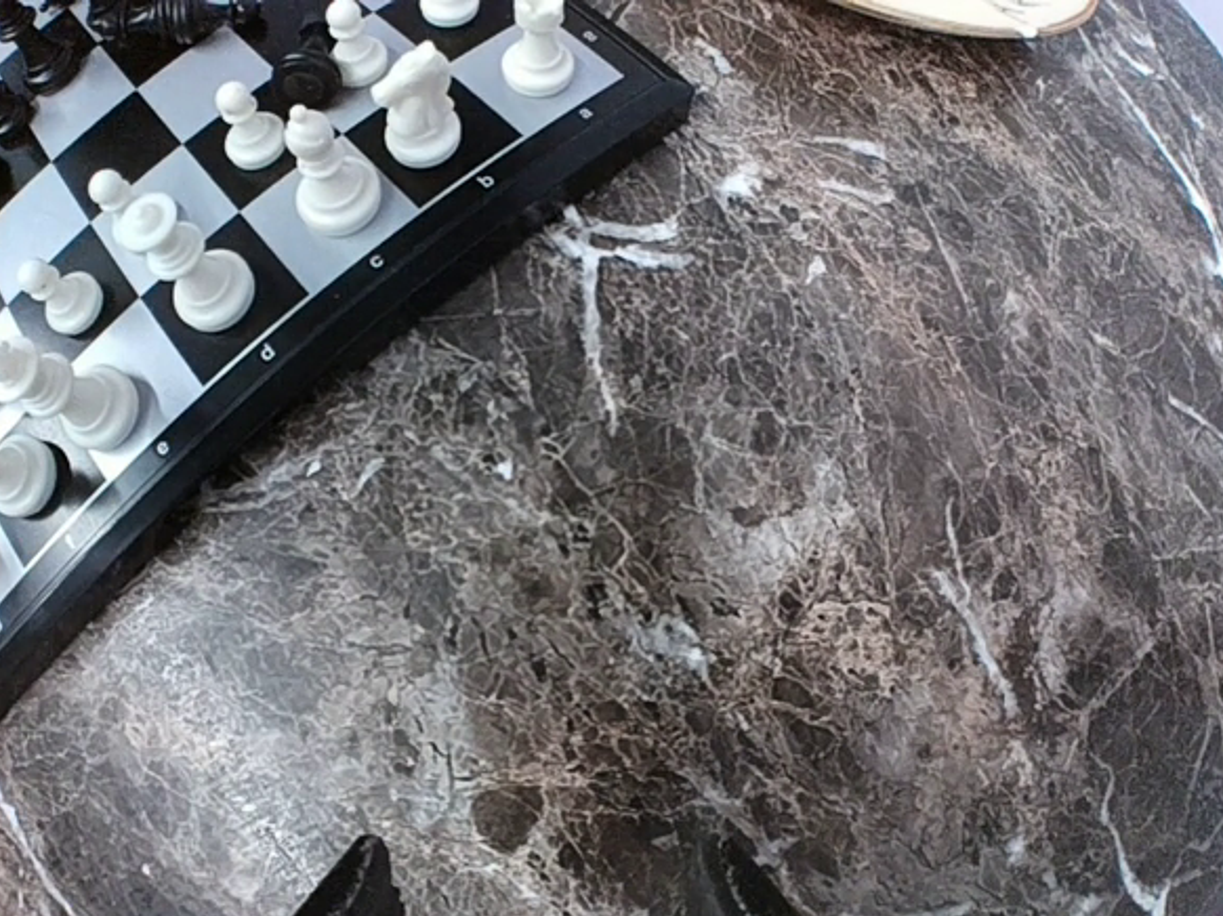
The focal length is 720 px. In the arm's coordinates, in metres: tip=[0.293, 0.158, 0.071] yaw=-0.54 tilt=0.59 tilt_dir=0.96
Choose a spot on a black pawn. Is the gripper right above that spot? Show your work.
Black pawn: pixel (49, 61)
Spot straight below the gripper: (533, 777)
Gap right in the picture ≈ -0.142 m
Gap up in the picture ≈ 0.190 m
Picture right, in the arm's axes = (cos(yaw), sin(yaw)) = (cos(-0.54), sin(-0.54)) = (0.858, -0.514)
Picture up, in the arm's axes = (-sin(yaw), cos(yaw)) = (0.514, 0.858)
Move = gap right × picture right + gap up × picture up = -0.142 × (0.858, -0.514) + 0.190 × (0.514, 0.858) = (-0.024, 0.236) m
New position = tip + move = (0.293, 0.158) + (-0.024, 0.236) = (0.269, 0.394) m
Distance to move = √((-0.024)² + 0.236²) = 0.237 m
Lined up (within 0.02 m)? 0.237 ≥ 0.02, so no
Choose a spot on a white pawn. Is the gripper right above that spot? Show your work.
White pawn: pixel (255, 141)
Spot straight below the gripper: (533, 777)
Gap right in the picture ≈ -0.067 m
Gap up in the picture ≈ 0.146 m
Picture right, in the arm's axes = (cos(yaw), sin(yaw)) = (cos(-0.54), sin(-0.54)) = (0.858, -0.514)
Picture up, in the arm's axes = (-sin(yaw), cos(yaw)) = (0.514, 0.858)
Move = gap right × picture right + gap up × picture up = -0.067 × (0.858, -0.514) + 0.146 × (0.514, 0.858) = (0.018, 0.160) m
New position = tip + move = (0.293, 0.158) + (0.018, 0.160) = (0.311, 0.318) m
Distance to move = √(0.018² + 0.160²) = 0.161 m
Lined up (within 0.02 m)? 0.161 ≥ 0.02, so no
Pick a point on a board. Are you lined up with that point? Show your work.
Board: pixel (137, 116)
Spot straight below the gripper: (533, 777)
Gap right in the picture ≈ -0.108 m
Gap up in the picture ≈ 0.167 m
Picture right, in the arm's axes = (cos(yaw), sin(yaw)) = (cos(-0.54), sin(-0.54)) = (0.858, -0.514)
Picture up, in the arm's axes = (-sin(yaw), cos(yaw)) = (0.514, 0.858)
Move = gap right × picture right + gap up × picture up = -0.108 × (0.858, -0.514) + 0.167 × (0.514, 0.858) = (-0.007, 0.199) m
New position = tip + move = (0.293, 0.158) + (-0.007, 0.199) = (0.286, 0.357) m
Distance to move = √((-0.007)² + 0.199²) = 0.199 m
Lined up (within 0.02 m)? 0.199 ≥ 0.02, so no
